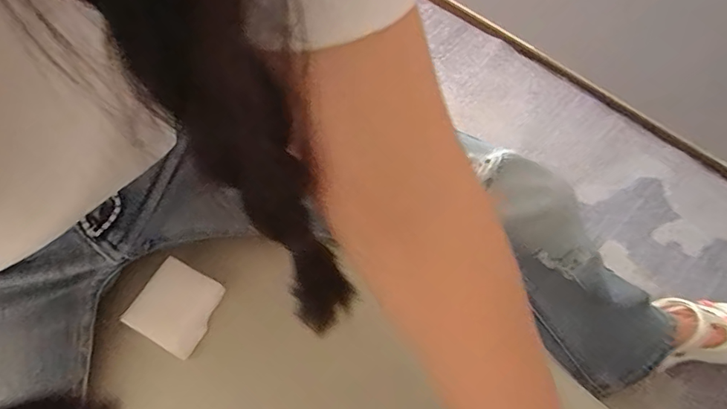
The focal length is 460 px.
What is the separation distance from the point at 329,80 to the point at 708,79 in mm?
872

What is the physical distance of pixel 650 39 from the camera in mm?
768

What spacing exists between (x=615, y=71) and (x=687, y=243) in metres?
0.361

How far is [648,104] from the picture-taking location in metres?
0.927

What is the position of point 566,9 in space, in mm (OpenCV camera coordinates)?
(373, -358, 848)

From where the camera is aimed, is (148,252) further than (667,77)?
No

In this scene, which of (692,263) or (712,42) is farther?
(692,263)

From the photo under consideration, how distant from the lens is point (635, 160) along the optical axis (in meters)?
0.981

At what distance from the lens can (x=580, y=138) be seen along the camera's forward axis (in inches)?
39.94

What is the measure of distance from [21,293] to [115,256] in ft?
0.199

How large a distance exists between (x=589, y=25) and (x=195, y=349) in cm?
84.8

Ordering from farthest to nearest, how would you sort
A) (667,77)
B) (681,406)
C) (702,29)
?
(667,77)
(681,406)
(702,29)

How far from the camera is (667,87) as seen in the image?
85.3 cm

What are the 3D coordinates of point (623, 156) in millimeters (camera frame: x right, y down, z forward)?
(555, -102, 986)

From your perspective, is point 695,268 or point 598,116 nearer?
point 695,268

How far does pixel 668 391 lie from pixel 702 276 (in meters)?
0.240

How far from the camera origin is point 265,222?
0.181m

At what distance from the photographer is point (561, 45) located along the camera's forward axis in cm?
95.6

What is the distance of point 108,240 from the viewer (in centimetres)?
34.1

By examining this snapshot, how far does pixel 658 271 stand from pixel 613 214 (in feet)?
0.430

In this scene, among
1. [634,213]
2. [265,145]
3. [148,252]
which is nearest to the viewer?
[265,145]

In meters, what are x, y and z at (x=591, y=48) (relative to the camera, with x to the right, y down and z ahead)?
(0.444, -0.303, 0.899)

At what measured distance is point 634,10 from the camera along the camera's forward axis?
73.6cm
